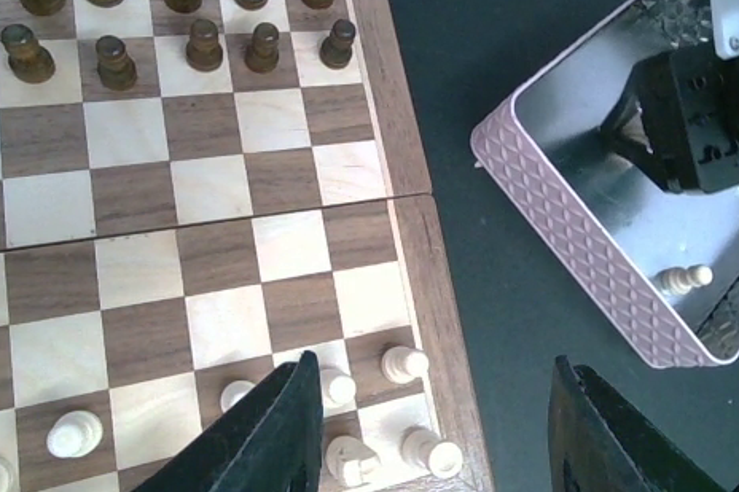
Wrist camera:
For the TCP to aim directly at the pale beige pawn at x=352, y=462, the required in-plane correction is 0.03 metres to the left and 0.12 metres down.
In the photo, the board at x=136, y=249 is found to the left of the gripper.
The pale beige pawn at x=352, y=462 lies ahead of the gripper tips, along the gripper axis, by 0.08 metres.
Ignoring sideways offset, the board at x=136, y=249 is ahead of the fingertips along the gripper's pointing direction by 0.14 metres.
